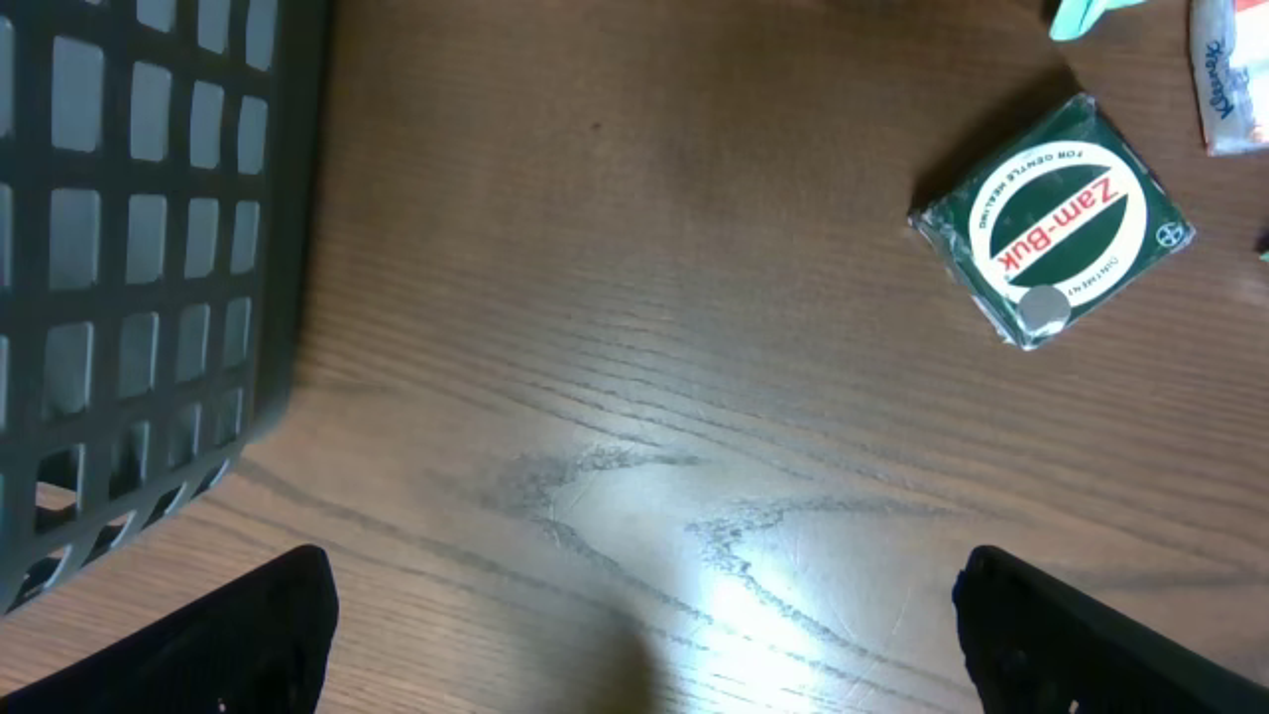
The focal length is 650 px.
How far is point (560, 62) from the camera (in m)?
0.26
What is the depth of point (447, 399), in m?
0.29
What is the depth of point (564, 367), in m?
0.28
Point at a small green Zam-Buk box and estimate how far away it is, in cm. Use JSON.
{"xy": [1059, 221], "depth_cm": 21.5}
